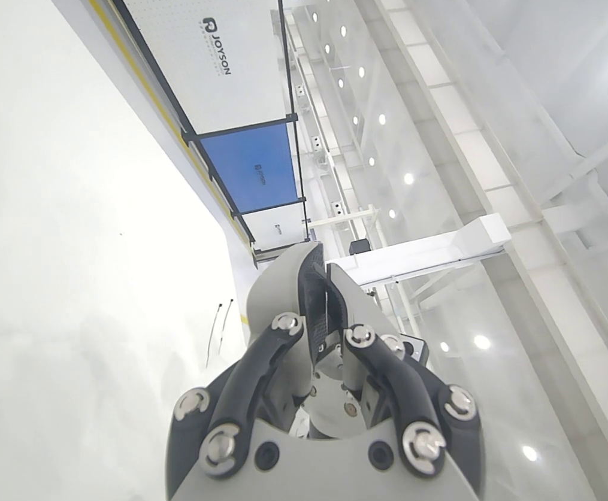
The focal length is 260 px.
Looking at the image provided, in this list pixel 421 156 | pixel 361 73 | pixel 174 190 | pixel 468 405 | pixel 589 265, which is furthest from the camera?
pixel 361 73

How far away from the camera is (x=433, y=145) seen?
3763 mm

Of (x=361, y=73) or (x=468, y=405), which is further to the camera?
(x=361, y=73)

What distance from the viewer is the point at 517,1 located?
2.636m

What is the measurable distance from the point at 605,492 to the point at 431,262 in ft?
8.539

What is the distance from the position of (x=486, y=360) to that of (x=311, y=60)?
627.5 cm

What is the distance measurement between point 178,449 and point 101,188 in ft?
0.997

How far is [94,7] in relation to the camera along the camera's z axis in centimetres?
131.2

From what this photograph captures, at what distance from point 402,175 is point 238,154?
10.247 feet

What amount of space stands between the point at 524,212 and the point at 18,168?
3.779 meters

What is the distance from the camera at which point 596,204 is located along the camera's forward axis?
229.0cm

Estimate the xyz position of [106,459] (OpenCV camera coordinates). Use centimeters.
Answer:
(-15.5, 16.6, 22.3)

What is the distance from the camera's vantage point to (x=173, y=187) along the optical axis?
1.564 ft

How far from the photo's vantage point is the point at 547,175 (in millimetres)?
2665

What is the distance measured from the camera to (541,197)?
2.736 m

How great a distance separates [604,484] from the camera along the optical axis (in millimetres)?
2329

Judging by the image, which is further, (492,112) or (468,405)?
(492,112)

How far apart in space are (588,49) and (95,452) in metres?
3.779

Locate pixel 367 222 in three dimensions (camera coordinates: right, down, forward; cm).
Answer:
(127.5, -54.2, 513.9)

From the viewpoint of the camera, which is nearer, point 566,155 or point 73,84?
point 73,84

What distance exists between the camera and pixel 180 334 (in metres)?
0.389

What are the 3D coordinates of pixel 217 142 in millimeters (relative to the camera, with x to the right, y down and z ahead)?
(-639, -815, 2035)

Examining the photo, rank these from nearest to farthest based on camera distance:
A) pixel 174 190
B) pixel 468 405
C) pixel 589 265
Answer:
pixel 468 405, pixel 174 190, pixel 589 265
